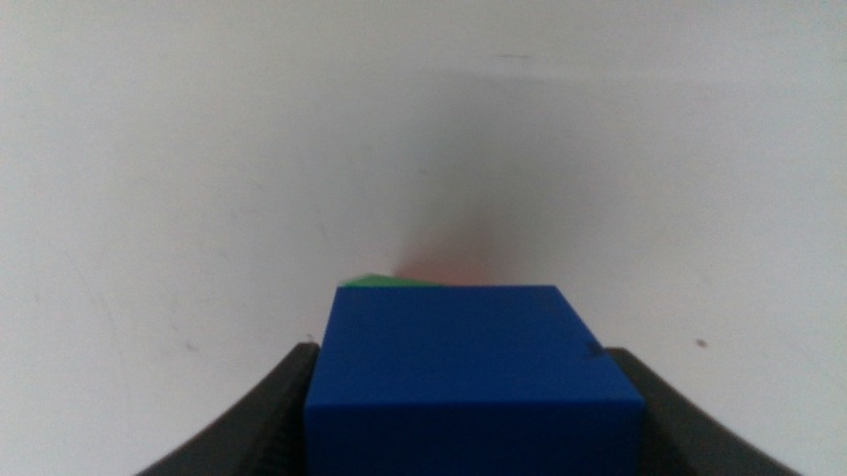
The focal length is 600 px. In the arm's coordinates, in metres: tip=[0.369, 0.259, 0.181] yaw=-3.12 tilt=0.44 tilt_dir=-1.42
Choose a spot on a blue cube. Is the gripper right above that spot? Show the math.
Blue cube: at (471, 385)
Going straight down, the gripper lands at: (451, 402)
Error right in the picture ≈ 0.003 m
Error up in the picture ≈ 0.005 m
Picture right, in the arm's axes = (cos(yaw), sin(yaw)) = (cos(-3.12), sin(-3.12)) = (-1.000, -0.022)
Picture up, in the arm's axes = (-sin(yaw), cos(yaw)) = (0.022, -1.000)
Move = error right * picture right + error up * picture up = 0.003 * (-1.000, -0.022) + 0.005 * (0.022, -1.000) = (-0.003, -0.005) m
New position = tip + move = (0.369, 0.259) + (-0.003, -0.005) = (0.366, 0.254) m
Distance to move = sqrt((-0.003)^2 + (-0.005)^2) = 0.006 m
Lined up (within 0.02 m)? 0.006 < 0.02, so yes
